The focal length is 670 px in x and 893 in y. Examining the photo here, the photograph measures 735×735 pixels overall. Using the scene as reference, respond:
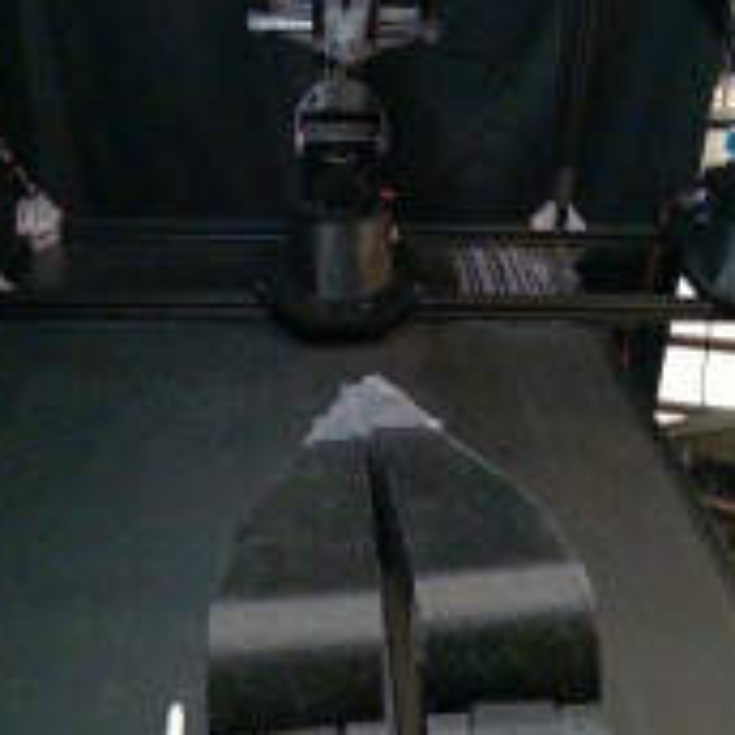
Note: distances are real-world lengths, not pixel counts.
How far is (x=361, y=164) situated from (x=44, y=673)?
1.757ft

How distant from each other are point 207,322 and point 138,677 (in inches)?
16.13

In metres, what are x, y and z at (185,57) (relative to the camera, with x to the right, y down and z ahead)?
(-0.262, -0.335, 0.937)

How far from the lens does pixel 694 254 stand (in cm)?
94.7

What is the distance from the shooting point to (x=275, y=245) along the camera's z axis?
96.2 cm

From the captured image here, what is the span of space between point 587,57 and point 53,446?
0.785 meters

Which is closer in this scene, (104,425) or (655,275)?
(104,425)

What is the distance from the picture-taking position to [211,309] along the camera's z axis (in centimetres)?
85.1

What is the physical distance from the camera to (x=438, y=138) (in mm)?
995

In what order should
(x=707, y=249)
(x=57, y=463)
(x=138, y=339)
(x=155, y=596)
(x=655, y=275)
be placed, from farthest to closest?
1. (x=655, y=275)
2. (x=707, y=249)
3. (x=138, y=339)
4. (x=57, y=463)
5. (x=155, y=596)

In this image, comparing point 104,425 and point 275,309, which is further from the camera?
point 275,309

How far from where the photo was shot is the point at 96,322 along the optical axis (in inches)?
32.60

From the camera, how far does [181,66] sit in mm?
941

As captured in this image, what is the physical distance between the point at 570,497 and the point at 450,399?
0.517ft

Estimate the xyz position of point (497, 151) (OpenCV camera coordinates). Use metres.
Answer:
(0.196, -0.245, 1.005)

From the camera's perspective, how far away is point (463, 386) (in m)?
0.761

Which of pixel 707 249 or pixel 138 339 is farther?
pixel 707 249

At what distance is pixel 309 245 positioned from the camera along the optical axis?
0.822 m

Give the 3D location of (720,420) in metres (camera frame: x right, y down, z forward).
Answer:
(0.537, 0.060, 1.038)

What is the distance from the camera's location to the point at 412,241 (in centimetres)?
103.2

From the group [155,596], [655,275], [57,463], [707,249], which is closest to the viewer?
[155,596]

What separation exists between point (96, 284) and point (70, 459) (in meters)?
0.303

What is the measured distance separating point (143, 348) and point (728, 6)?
0.839 m
